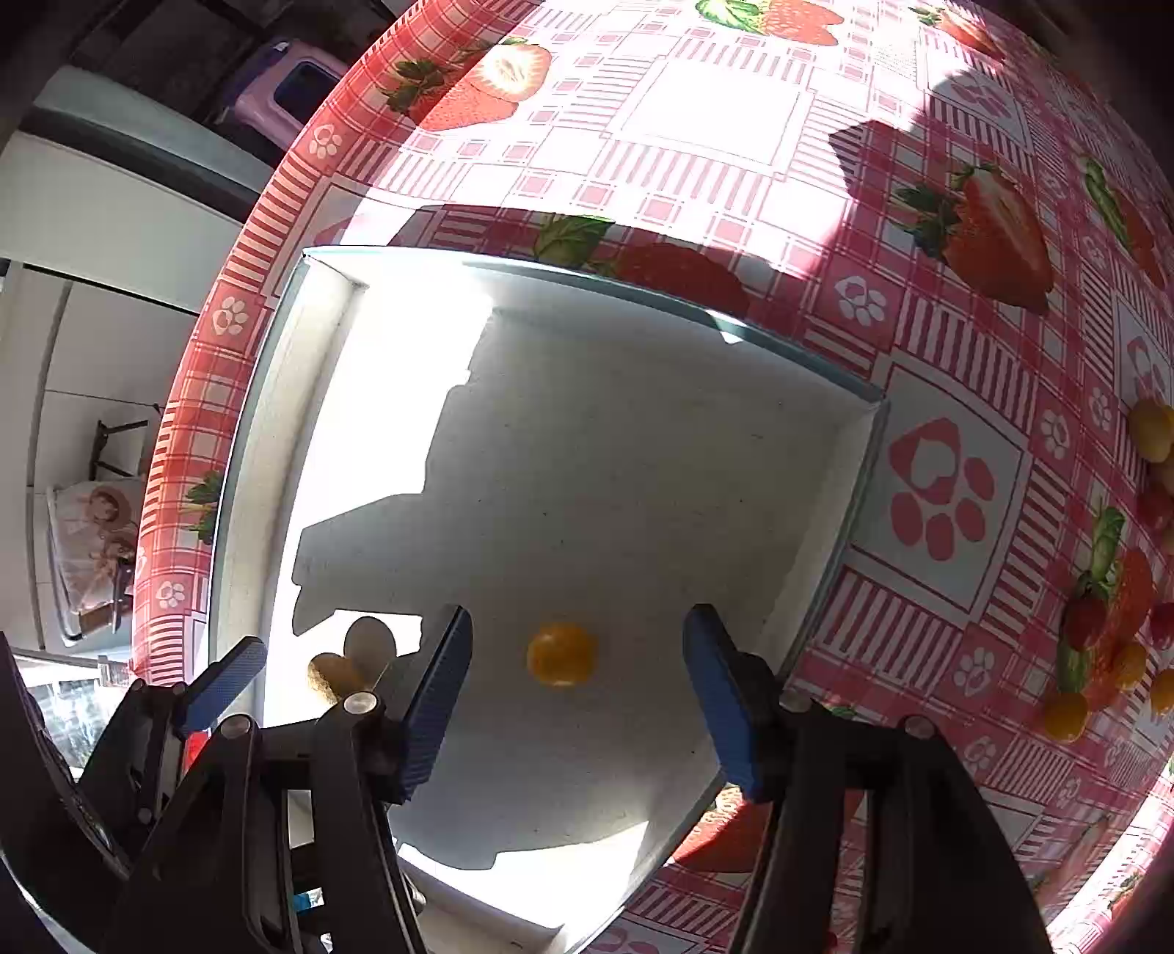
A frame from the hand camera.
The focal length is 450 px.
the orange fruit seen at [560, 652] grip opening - 2.1 centimetres.
